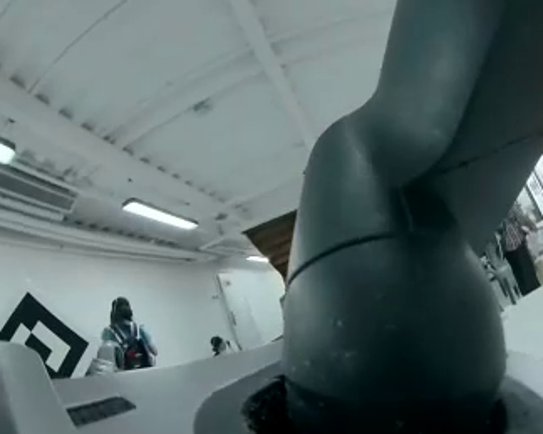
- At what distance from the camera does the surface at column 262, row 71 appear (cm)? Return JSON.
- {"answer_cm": 197.5}
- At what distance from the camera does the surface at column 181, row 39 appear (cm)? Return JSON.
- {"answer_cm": 161.8}
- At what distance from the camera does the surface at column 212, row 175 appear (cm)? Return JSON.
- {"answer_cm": 332.3}
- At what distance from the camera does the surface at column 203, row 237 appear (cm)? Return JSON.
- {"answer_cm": 479.6}
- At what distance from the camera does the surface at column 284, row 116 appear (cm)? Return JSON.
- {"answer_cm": 256.2}
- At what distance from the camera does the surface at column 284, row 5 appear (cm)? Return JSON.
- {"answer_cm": 147.1}
